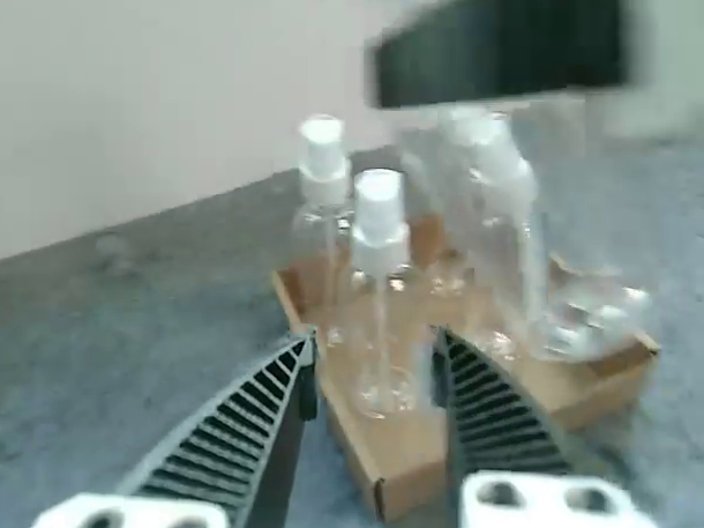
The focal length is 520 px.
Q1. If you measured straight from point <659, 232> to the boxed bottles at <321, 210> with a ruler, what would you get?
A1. 26.5 centimeters

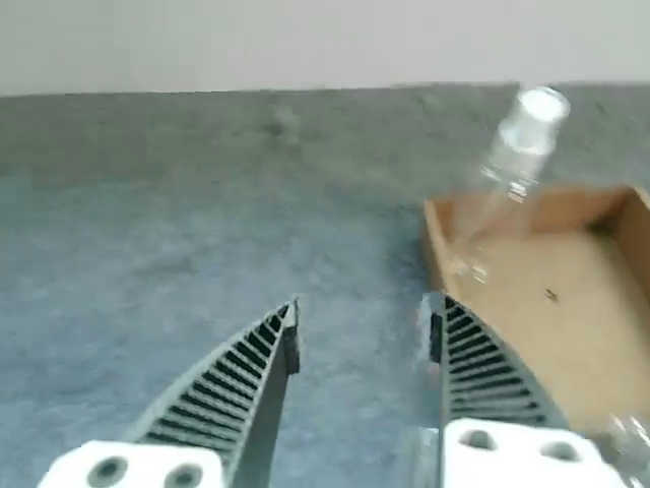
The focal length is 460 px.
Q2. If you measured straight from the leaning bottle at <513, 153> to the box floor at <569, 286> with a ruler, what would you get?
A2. 13.7 centimeters

